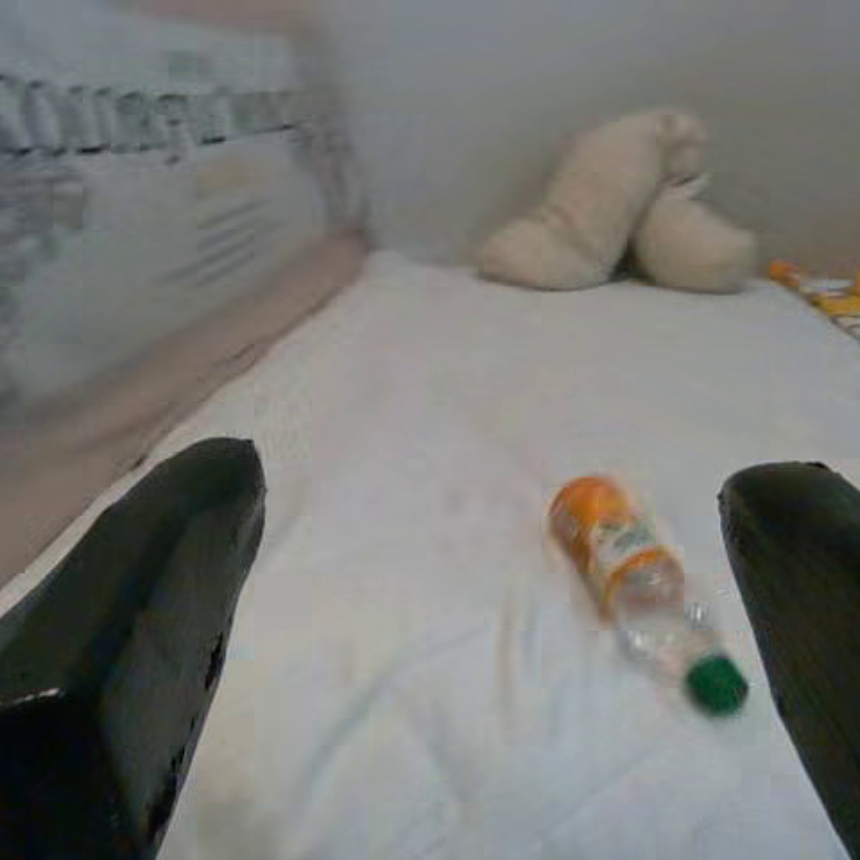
The bottle less wide than 70 mm? Yes or no?
Yes.
The length of the bottle is what?
Approximately 173 mm.
